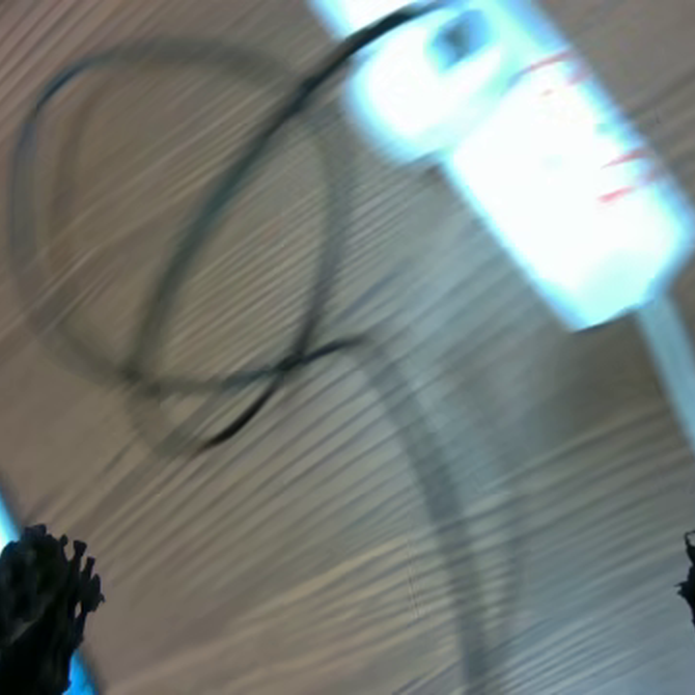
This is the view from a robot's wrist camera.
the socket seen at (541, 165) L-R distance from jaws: Right by 60 mm.
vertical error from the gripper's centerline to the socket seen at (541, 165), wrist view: Up by 29 mm.
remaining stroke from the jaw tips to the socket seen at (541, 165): 213 mm.
